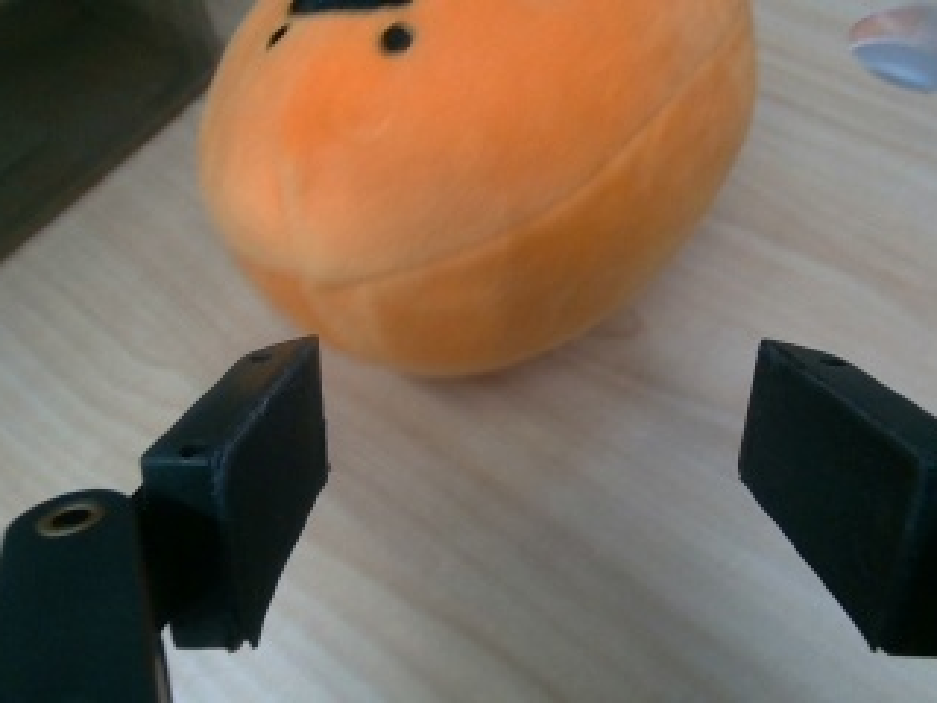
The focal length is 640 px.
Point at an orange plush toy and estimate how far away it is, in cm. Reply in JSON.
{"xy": [481, 162], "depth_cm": 12.1}
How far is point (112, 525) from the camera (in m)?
0.065
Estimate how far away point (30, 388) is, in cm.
19.1
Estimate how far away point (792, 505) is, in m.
0.091
